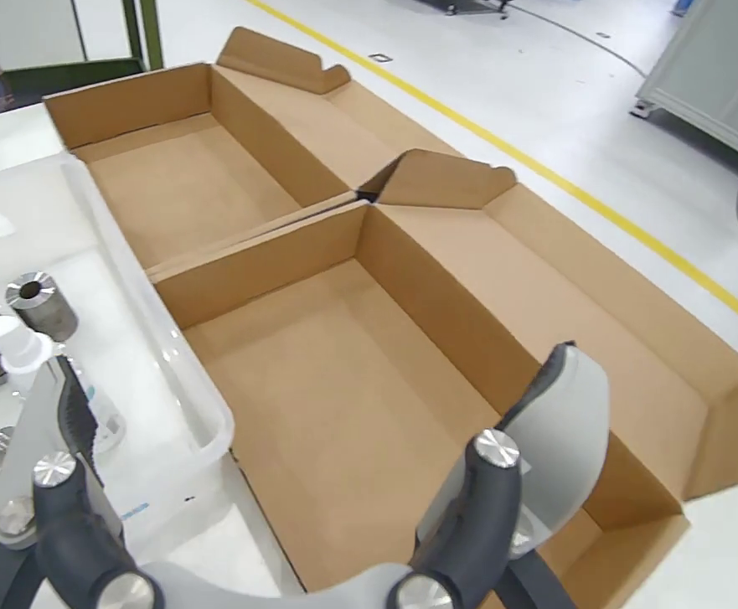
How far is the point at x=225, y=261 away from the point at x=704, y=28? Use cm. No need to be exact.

301 centimeters

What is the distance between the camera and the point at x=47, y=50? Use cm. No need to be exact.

142 centimeters

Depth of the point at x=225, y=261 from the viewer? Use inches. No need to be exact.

12 inches

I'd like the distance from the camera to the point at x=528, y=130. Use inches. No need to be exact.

85 inches

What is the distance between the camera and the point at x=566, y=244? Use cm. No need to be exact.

50 centimeters

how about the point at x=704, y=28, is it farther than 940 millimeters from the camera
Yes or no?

yes

